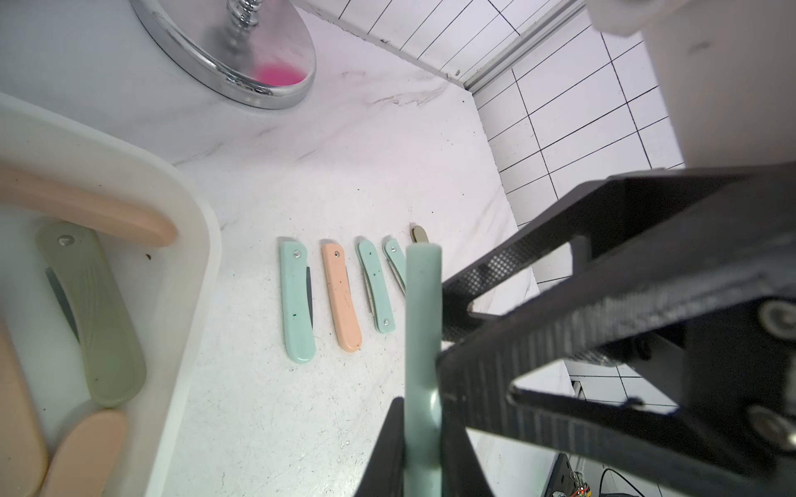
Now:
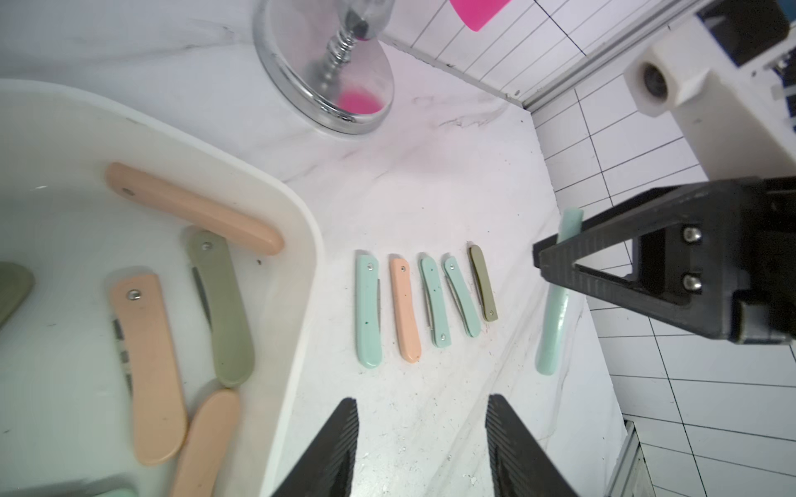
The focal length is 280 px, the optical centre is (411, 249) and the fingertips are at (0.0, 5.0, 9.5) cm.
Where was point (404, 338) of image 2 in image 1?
[341, 327]
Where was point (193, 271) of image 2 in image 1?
[47, 274]
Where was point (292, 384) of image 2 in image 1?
[176, 406]
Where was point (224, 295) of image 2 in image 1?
[95, 300]
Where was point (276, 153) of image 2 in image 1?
[167, 129]
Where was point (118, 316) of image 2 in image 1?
out of view
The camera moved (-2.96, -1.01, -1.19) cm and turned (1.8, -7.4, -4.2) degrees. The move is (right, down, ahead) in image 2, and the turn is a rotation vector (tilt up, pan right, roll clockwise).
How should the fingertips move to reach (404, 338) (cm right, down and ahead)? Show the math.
Match in image 1: (341, 327)
Lens distortion: small
Without the rotation = (341, 327) rotated by (-1.8, 7.4, 4.2) degrees = (372, 331)
Shift in x = 372 - 404 = -32 px
Pixels from centre = 372 - 411 = -39 px
Depth = (focal length * move right - pixels from centre * move ahead) / shift = (280 * (-2.96) - (-39) * (-1.19)) / (-32) = (-828.8 - 46.41) / (-32) = -875.21 / (-32) = 27.4 cm
Right of the camera ≈ -0.7 cm
Down from the camera ≈ 8.2 cm
From the fingertips = (right, down, depth) - fingertips = (-0.7, 8.2, 27.4) - (0.0, 5.0, 9.5) = (-0.7, 3.2, 17.9) cm
Between the fingers? no
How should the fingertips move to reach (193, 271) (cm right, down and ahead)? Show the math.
Match in image 1: (47, 274)
Lens distortion: small
Without the rotation = (47, 274) rotated by (-1.8, 7.4, 4.2) degrees = (129, 257)
Shift in x = 129 - 193 = -64 px
Pixels from centre = 129 - 411 = -282 px
Depth = (focal length * move right - pixels from centre * move ahead) / shift = (280 * (-2.96) - (-282) * (-1.19)) / (-64) = (-828.8 - 335.58) / (-64) = -1164.38 / (-64) = 18.2 cm
Right of the camera = (x - centre x) * depth / focal length = (193 - 411) * 18.2 / 280 = -14.2 cm
Down from the camera = (y - centre y) * depth / focal length = (271 - 249) * 18.2 / 280 = 1.4 cm
From the fingertips = (right, down, depth) - fingertips = (-14.2, 1.4, 18.2) - (0.0, 5.0, 9.5) = (-14.2, -3.6, 8.7) cm
Between the fingers? no
